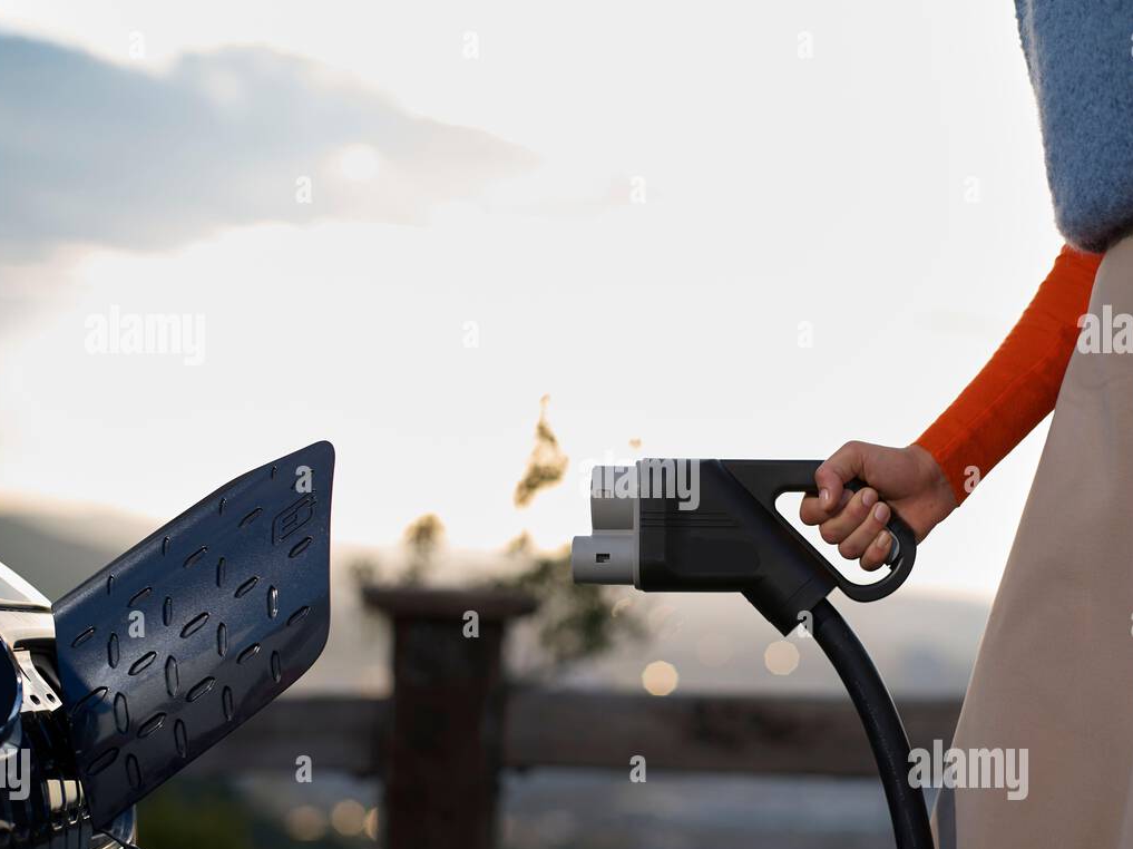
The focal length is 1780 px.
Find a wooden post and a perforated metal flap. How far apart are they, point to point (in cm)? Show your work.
Wooden post: at (441, 770), depth ≈ 257.8 cm
Perforated metal flap: at (196, 626), depth ≈ 109.6 cm
Offset across the image ≈ 28.7 cm
Depth offset = 257.8 − 109.6 = 148.2 cm
Total distance = √(offset across the image² + depth offset²) = √(28.7² + 148.2²) = 151.0 cm
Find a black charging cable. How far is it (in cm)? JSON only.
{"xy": [894, 783], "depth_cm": 111.3}
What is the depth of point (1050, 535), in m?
1.12
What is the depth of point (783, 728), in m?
2.61
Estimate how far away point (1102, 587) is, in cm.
110.3
